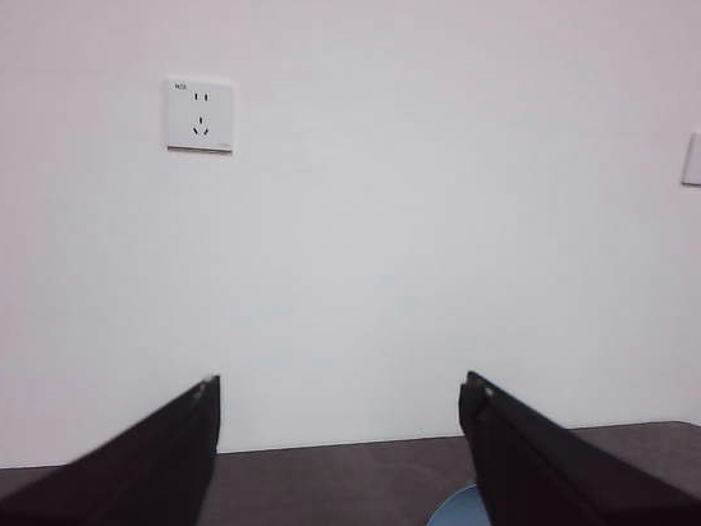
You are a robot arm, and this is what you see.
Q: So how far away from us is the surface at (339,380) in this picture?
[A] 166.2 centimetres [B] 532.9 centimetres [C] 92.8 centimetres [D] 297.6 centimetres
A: C
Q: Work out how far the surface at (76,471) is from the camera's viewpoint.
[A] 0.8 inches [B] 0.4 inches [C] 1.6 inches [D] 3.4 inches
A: D
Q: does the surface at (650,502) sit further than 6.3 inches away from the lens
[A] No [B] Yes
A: A
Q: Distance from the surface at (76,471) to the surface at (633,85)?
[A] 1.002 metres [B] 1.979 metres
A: A
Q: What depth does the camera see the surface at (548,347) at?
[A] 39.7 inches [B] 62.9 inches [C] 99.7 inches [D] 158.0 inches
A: A
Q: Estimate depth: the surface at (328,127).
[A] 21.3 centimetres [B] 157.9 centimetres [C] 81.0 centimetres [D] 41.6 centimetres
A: C
